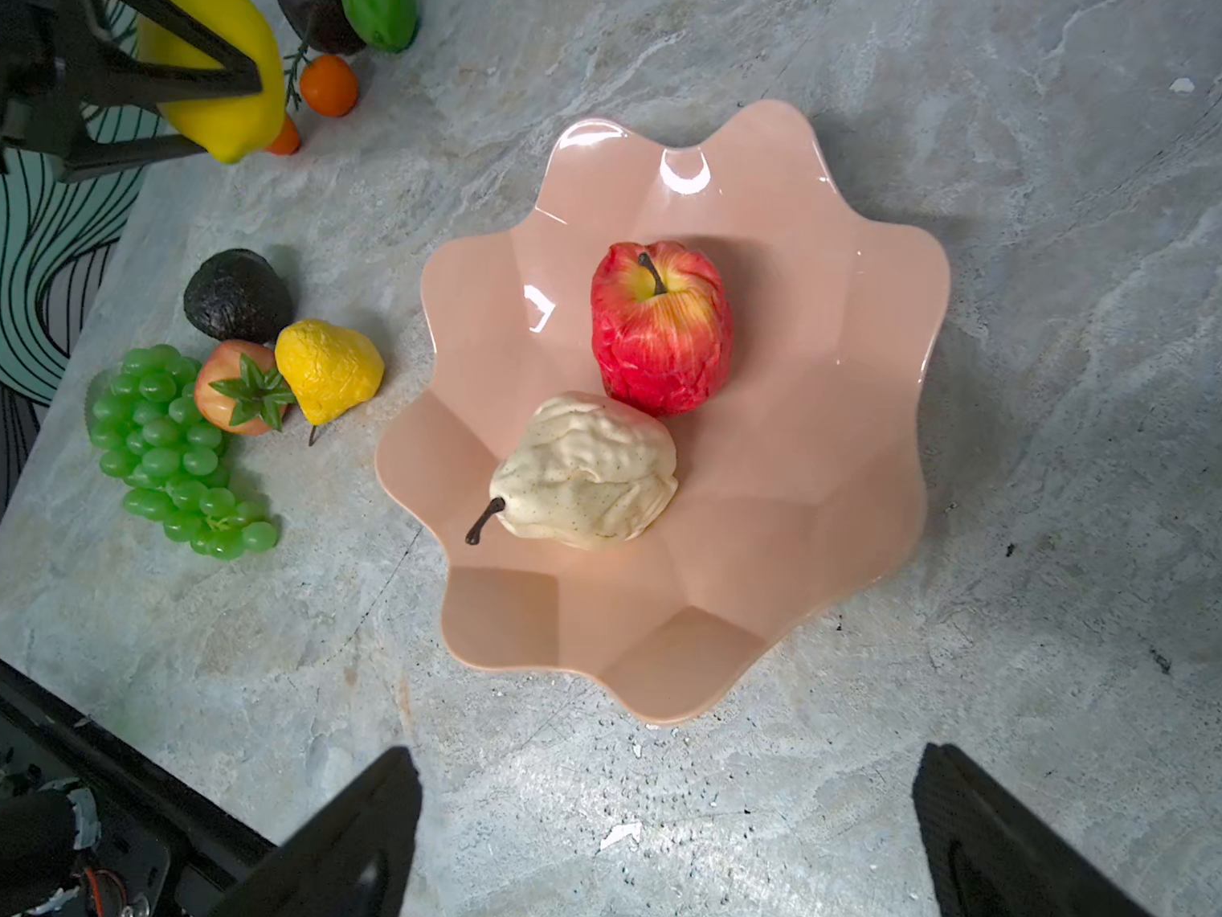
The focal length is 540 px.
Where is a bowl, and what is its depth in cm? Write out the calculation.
Position in the image: (832, 367)
Edges: (440, 621), (869, 220)
Apparent span = √((869 - 440)² + (621 - 220)²) = 587 px
Physical span ≈ 23.8 cm
Depth = focal length · physical span / apparent span = 540 · 23.8 / 587 = 21.9 cm
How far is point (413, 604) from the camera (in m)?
0.315
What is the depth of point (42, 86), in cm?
22.3
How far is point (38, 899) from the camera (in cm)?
31.7
